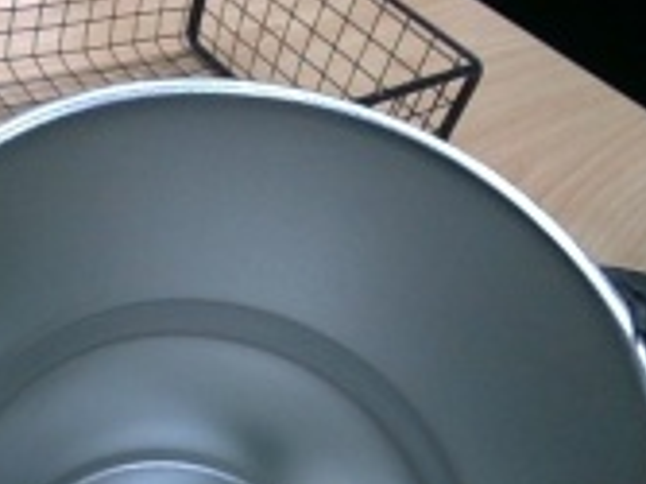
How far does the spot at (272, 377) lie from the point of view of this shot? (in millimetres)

It's roughly 117 millimetres from the lens.

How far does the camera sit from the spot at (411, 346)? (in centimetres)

Depth: 10.3 centimetres.

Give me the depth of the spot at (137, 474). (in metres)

It's 0.122 metres away.

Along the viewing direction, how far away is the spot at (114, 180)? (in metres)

I'd estimate 0.092 metres.

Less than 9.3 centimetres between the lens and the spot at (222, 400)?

no

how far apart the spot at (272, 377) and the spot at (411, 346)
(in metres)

Around 0.023 metres.

